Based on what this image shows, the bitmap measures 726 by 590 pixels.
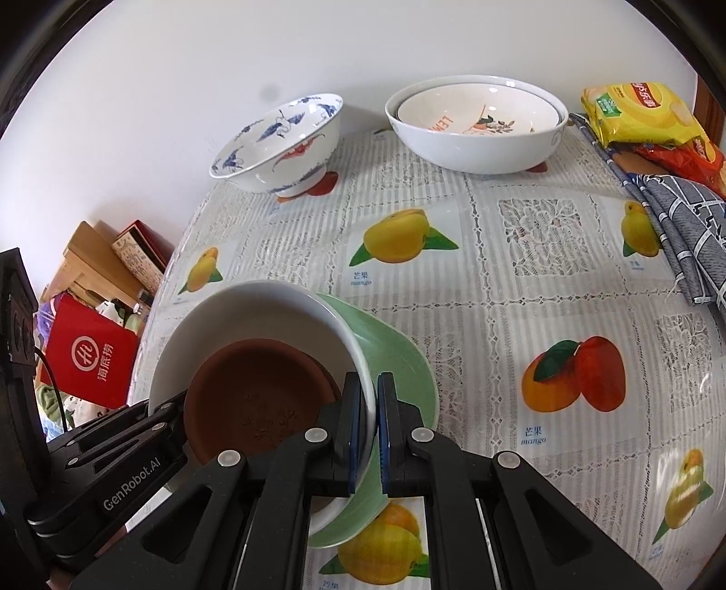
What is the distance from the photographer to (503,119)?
258 millimetres

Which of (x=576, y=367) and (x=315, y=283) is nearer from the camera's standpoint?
(x=576, y=367)

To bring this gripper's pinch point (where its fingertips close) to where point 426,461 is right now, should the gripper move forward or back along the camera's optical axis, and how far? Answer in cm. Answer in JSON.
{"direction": "back", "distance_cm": 5.9}

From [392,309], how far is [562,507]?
172mm

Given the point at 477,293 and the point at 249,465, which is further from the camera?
the point at 477,293

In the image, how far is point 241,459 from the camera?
65 mm

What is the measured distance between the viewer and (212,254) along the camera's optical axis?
311mm

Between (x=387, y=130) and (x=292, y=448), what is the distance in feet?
1.306

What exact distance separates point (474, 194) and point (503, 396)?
6.82 inches

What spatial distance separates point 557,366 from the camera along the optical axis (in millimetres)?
150

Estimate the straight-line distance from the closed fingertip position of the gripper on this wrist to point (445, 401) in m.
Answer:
0.063

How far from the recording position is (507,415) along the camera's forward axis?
0.148m

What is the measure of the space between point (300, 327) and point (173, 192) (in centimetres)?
56.0

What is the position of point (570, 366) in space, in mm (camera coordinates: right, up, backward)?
(133, -38, -147)

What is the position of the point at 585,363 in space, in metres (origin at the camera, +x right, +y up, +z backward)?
(0.145, -0.036, -0.144)

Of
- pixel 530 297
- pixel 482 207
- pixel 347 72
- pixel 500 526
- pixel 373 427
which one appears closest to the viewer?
pixel 500 526

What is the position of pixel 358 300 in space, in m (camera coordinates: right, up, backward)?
(-0.008, 0.007, -0.218)

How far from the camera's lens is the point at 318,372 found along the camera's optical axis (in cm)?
12.1

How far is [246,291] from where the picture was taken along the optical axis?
132 mm

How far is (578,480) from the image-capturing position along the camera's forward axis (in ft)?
0.367

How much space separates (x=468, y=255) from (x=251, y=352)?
0.556ft

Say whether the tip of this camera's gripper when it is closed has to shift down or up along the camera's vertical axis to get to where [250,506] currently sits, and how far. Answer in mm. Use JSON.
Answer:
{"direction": "down", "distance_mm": 19}

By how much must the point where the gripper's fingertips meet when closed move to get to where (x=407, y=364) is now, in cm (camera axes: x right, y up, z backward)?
(1.8, 0.9, -0.7)

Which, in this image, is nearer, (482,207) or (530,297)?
(530,297)

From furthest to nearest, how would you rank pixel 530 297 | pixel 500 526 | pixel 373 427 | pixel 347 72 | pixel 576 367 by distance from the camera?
pixel 347 72 → pixel 530 297 → pixel 576 367 → pixel 373 427 → pixel 500 526

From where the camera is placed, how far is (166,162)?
1.272 ft

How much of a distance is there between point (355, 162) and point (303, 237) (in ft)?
0.424
